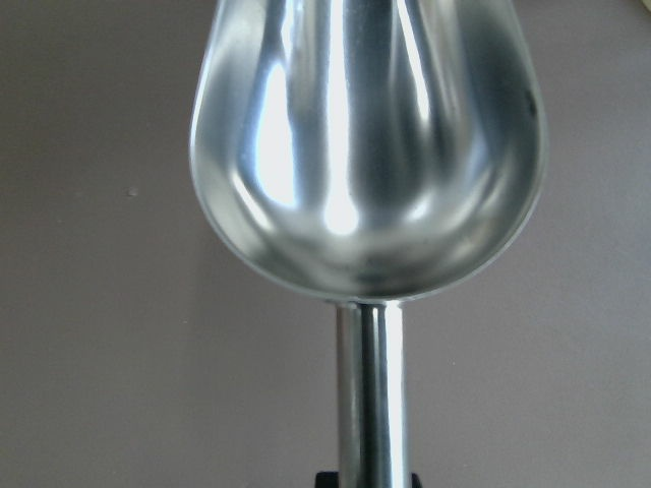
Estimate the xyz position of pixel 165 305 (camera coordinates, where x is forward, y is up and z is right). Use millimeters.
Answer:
(333, -45, -114)

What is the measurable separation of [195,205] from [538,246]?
9.68 inches

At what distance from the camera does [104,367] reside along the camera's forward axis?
0.339 metres

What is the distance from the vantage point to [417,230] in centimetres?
14.7

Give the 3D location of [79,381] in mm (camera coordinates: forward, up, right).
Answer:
(339, -101, -178)

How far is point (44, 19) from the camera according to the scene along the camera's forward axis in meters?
0.294

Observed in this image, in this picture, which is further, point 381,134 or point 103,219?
point 103,219

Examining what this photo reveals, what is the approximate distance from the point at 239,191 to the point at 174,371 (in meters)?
0.239

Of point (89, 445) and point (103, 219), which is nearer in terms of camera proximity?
point (103, 219)

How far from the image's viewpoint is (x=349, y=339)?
11.8 cm

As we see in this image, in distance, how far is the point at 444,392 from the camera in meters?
0.358

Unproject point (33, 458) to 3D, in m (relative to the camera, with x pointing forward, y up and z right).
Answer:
(0.348, -0.160, -0.218)

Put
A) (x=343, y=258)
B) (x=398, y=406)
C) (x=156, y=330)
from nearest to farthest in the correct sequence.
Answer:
1. (x=398, y=406)
2. (x=343, y=258)
3. (x=156, y=330)

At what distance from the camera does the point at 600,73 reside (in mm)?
321

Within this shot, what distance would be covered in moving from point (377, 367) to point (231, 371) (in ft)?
0.829

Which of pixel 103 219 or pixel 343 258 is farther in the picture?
pixel 103 219

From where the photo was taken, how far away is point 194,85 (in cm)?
30.7

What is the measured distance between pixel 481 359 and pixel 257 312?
0.563ft

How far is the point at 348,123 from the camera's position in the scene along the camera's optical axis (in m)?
0.148

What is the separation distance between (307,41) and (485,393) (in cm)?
30.5

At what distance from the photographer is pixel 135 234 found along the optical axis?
323 millimetres

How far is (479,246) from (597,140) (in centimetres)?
23.9

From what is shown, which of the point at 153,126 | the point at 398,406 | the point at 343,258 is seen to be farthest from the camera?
the point at 153,126
